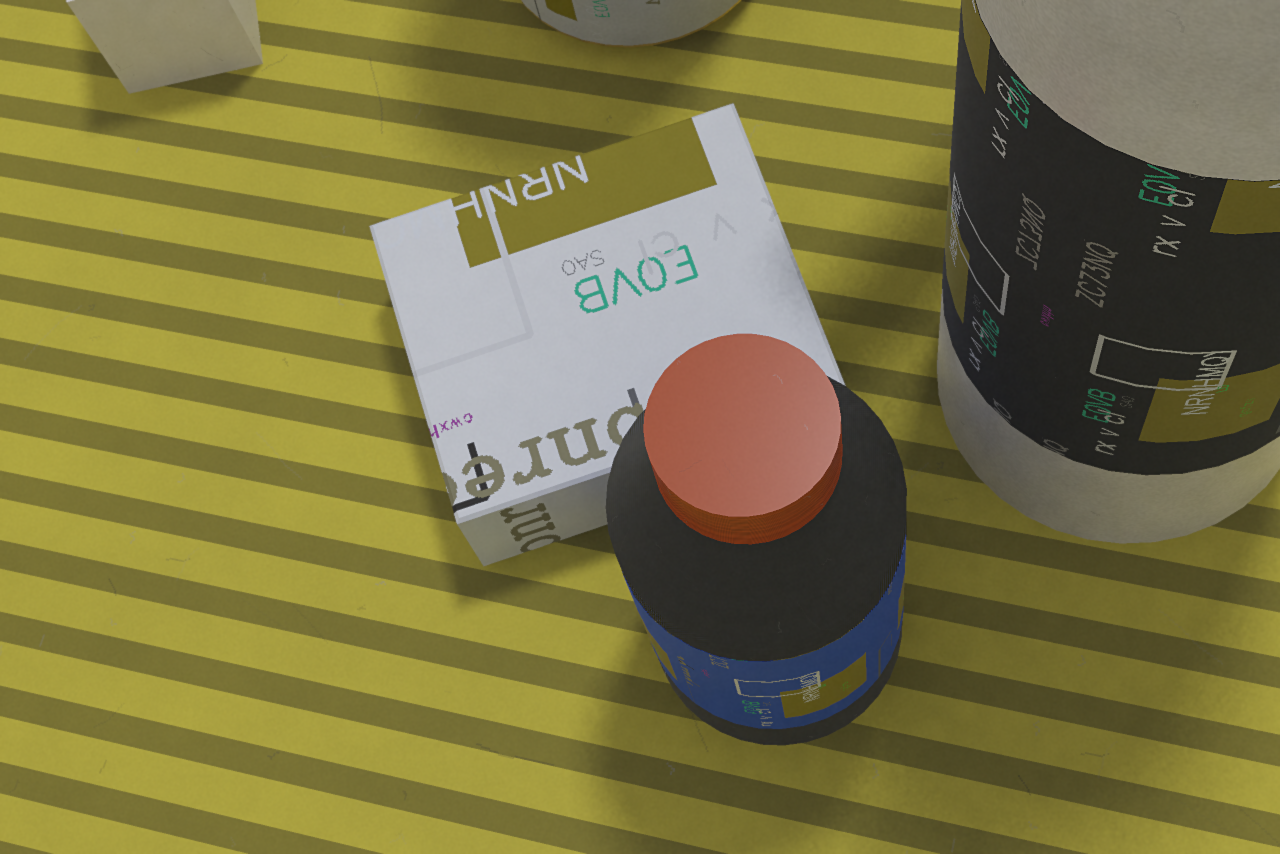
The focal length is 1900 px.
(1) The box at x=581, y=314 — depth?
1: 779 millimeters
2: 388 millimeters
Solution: 2
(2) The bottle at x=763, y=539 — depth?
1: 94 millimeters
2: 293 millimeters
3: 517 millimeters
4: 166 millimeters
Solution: 2
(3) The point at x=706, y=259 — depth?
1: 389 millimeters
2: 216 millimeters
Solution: 1
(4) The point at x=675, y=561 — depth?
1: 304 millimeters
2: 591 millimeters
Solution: 1
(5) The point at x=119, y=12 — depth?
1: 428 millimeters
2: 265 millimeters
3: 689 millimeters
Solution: 1
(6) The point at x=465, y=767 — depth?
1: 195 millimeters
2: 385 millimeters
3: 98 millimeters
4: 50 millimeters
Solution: 2
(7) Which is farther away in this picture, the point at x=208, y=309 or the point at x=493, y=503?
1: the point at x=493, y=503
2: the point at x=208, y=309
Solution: 2
